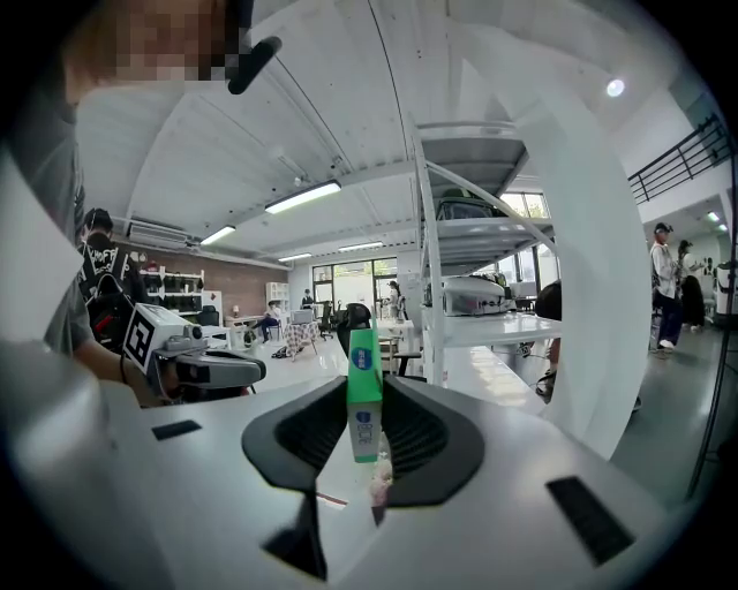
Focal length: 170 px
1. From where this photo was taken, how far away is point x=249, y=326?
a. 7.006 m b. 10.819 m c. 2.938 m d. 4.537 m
d
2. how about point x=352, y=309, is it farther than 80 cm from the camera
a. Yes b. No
a
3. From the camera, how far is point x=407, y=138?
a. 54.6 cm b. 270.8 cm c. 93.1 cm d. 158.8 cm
d
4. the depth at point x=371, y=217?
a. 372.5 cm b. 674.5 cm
a
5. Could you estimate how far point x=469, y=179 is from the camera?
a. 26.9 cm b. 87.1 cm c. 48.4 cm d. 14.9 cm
b
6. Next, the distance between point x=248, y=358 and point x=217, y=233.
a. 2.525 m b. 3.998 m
b
